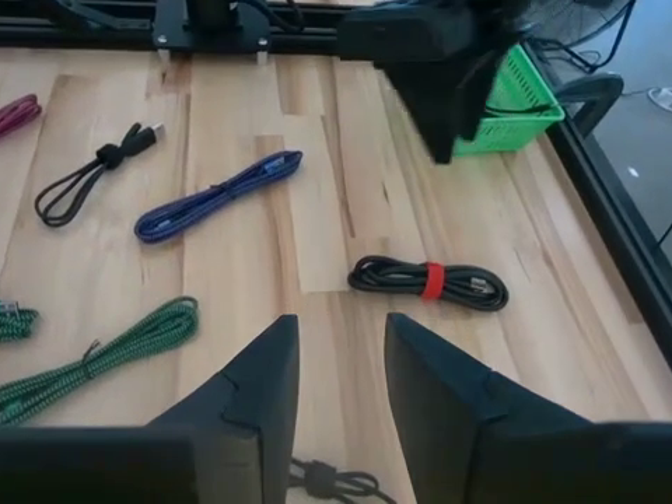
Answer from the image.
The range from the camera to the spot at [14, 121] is 40.0 centimeters.
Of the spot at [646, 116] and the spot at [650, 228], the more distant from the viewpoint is the spot at [646, 116].
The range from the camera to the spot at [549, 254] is 43.0 centimeters.
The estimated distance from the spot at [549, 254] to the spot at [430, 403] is 39.3 centimeters.
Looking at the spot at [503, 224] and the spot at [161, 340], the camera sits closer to the spot at [161, 340].
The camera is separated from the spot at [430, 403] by 8.1 centimeters.
